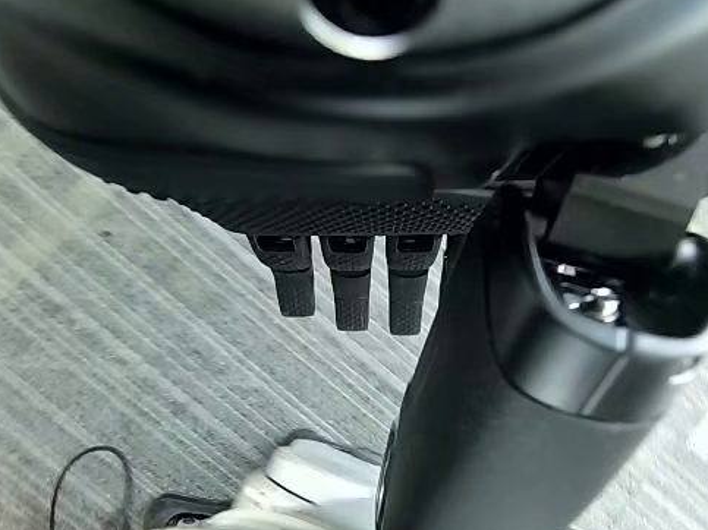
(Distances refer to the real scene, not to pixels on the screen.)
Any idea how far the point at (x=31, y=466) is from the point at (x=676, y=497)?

The distance is about 90.4 cm.

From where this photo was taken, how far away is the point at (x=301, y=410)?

About 59.4 cm from the camera.

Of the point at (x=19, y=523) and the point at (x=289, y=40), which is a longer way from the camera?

That's the point at (x=19, y=523).

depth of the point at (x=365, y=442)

That's 59.1 cm.

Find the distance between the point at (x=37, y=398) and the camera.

That's 58.2 cm.

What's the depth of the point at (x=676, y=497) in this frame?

Somewhere near 60.5 cm.

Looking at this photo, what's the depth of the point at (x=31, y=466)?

That's 56.9 cm.

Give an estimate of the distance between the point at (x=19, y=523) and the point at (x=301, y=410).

Close to 37.3 cm.

